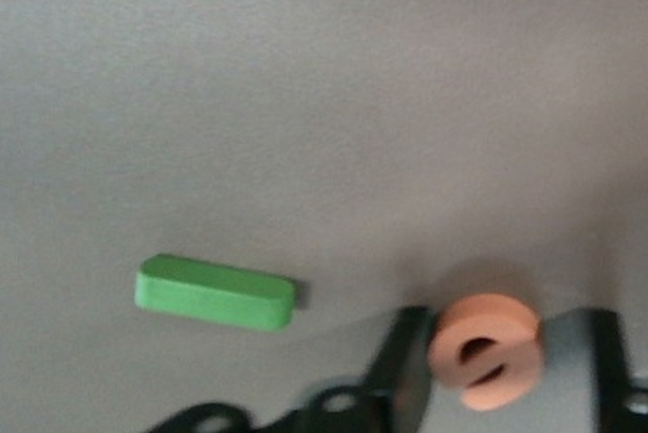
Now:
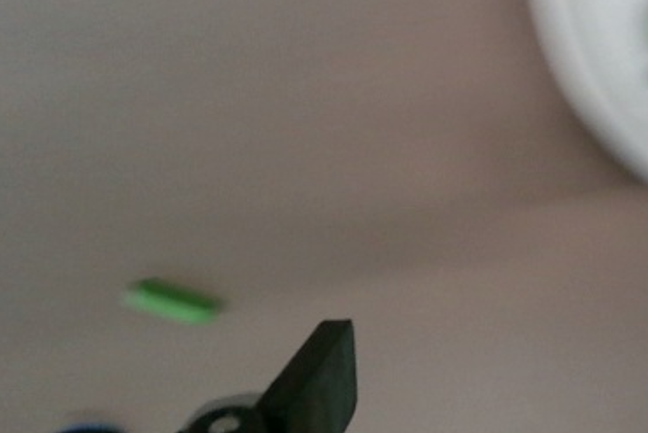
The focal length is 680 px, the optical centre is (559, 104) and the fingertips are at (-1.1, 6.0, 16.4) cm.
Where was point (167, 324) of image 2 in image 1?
[231, 330]
